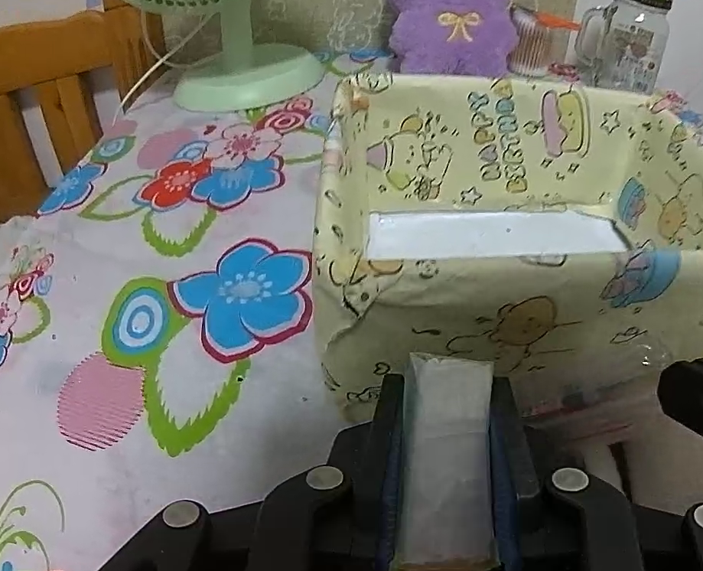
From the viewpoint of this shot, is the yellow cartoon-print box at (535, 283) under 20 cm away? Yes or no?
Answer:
Yes.
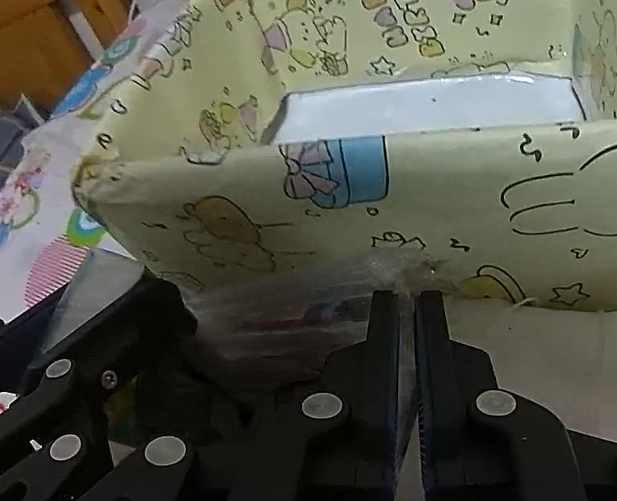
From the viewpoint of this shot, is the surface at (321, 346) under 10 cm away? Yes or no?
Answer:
No.
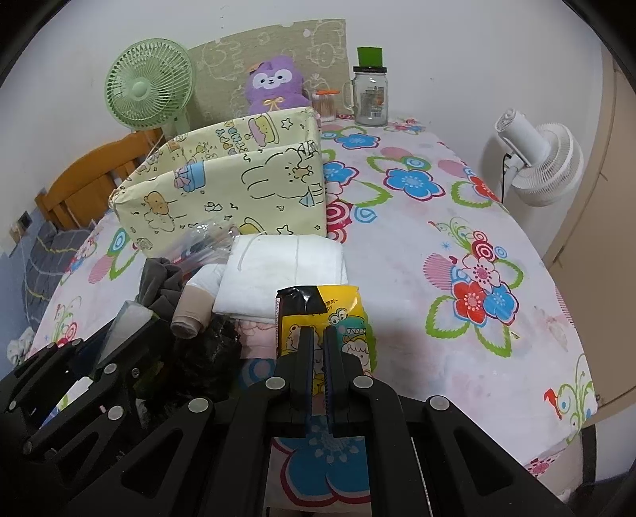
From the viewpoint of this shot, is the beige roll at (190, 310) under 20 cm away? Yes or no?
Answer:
Yes.
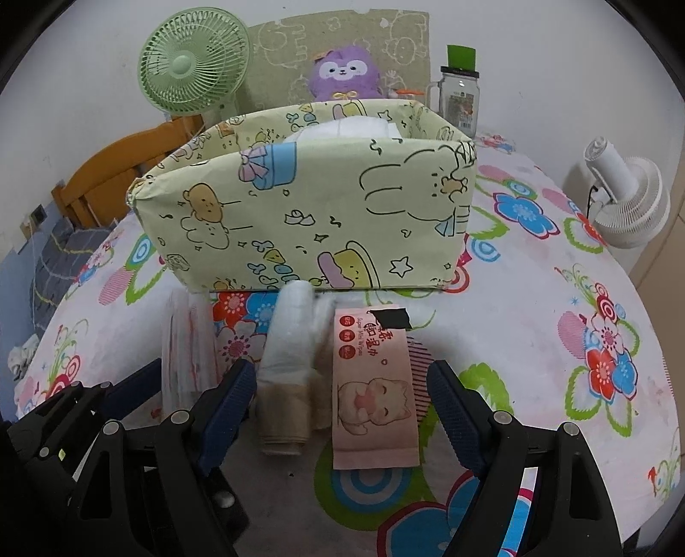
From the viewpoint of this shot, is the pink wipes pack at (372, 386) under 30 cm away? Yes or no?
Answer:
Yes.
